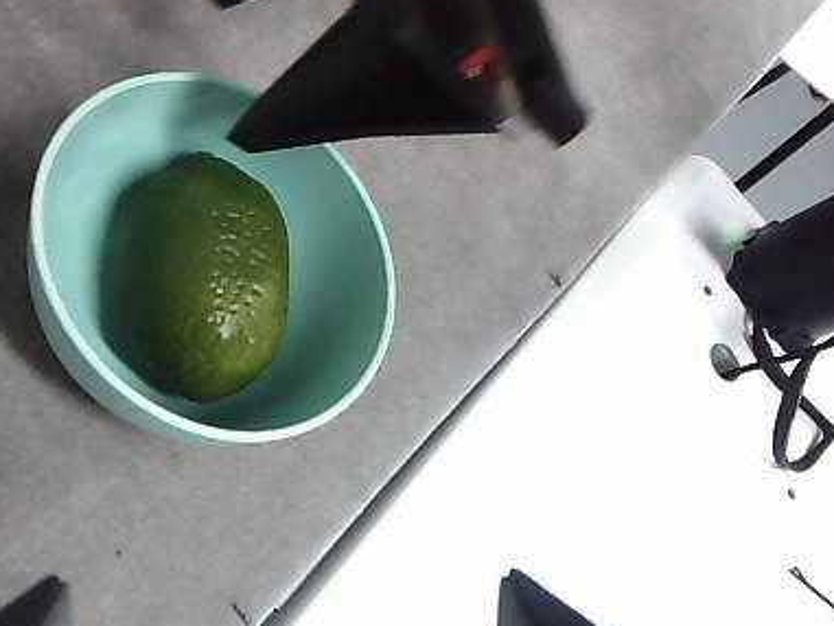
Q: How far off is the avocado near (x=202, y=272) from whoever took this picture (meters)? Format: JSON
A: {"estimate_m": 0.303}
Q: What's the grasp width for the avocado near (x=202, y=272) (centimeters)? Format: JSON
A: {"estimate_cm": 5.0}
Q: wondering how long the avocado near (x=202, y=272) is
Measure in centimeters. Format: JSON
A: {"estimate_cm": 8.0}
